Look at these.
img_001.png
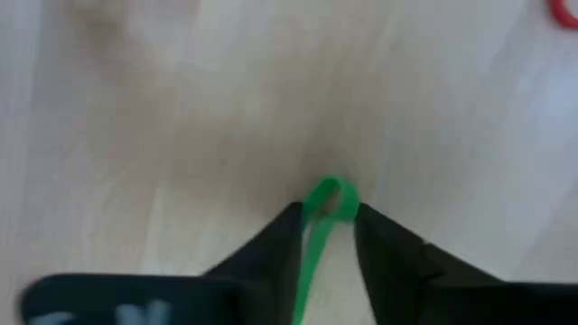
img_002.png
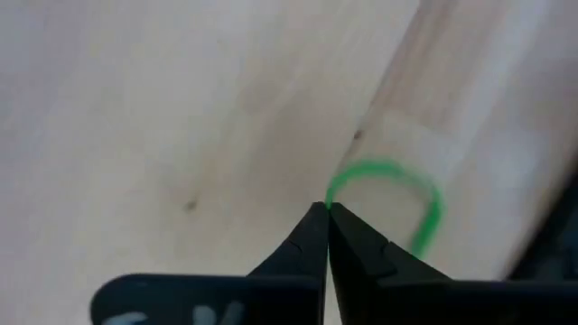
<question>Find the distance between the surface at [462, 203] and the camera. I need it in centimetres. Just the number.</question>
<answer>13</answer>
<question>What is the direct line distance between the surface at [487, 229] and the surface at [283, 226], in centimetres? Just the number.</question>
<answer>9</answer>
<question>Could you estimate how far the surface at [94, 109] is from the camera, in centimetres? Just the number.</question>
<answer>11</answer>
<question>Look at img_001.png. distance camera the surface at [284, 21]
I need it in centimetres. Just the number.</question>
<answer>8</answer>
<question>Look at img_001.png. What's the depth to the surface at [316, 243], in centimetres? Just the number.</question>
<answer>10</answer>
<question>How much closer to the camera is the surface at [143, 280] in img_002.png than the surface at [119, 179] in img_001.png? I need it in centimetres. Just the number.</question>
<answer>6</answer>
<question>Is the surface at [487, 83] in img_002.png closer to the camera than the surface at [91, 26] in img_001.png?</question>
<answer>No</answer>
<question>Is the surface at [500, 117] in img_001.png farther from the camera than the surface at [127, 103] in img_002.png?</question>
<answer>No</answer>
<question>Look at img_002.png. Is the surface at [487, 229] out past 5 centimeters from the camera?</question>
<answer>Yes</answer>
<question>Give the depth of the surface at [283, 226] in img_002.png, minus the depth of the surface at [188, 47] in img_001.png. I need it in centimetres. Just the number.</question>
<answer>4</answer>
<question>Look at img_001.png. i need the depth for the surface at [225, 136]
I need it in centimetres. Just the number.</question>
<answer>9</answer>
